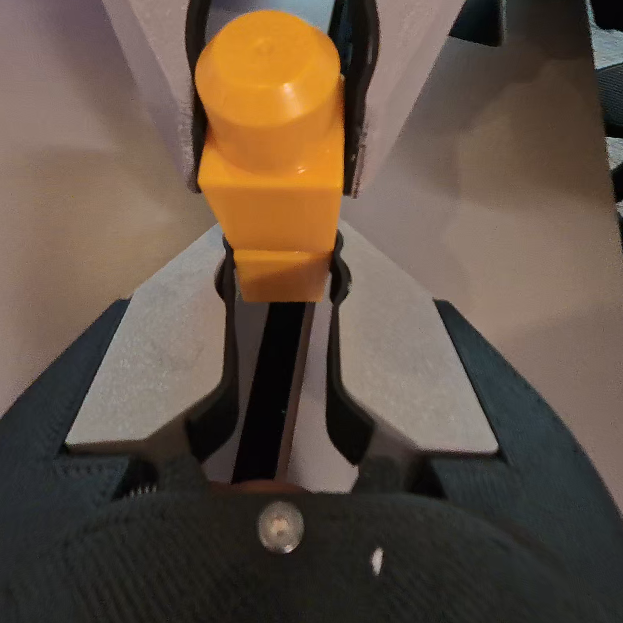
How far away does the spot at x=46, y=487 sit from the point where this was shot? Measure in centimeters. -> about 5.9 centimeters
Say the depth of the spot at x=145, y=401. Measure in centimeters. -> about 7.1 centimeters
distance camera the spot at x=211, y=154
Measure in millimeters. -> about 78 millimeters
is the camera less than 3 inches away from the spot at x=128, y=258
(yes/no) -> no
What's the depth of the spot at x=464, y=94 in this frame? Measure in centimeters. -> about 22.4 centimeters
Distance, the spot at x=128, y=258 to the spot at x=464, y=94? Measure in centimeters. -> about 21.3 centimeters
